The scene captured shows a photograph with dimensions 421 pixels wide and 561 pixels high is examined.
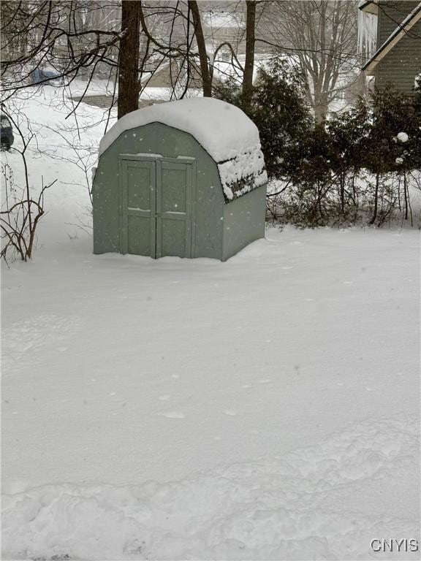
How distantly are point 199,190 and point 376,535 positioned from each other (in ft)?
22.1

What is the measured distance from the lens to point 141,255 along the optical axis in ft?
34.3

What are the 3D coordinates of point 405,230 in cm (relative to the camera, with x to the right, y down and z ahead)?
(363, -93, 1277)

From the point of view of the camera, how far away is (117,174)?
33.6ft

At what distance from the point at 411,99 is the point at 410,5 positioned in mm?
10870

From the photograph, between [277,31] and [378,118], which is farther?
[277,31]

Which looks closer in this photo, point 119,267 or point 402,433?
point 402,433

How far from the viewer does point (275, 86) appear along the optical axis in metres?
13.5

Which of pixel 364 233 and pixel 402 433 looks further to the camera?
pixel 364 233

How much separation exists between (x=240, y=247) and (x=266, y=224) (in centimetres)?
281

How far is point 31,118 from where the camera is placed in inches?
1013

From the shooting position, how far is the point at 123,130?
32.9 feet

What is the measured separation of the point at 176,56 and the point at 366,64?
11.4 meters

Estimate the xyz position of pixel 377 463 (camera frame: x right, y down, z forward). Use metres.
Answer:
(1.09, 1.19, 4.47)

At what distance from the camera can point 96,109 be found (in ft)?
98.5

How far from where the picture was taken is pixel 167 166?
991cm

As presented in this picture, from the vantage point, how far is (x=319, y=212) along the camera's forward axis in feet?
44.0

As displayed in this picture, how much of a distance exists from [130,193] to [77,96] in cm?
2250

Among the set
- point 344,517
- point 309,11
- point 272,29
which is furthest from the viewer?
point 272,29

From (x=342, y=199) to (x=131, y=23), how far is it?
4983 millimetres

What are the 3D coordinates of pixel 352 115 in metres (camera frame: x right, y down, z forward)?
(2.68, -3.12, 12.94)

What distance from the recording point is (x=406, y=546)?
3732 mm

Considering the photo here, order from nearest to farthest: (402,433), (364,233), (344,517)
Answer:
(344,517), (402,433), (364,233)
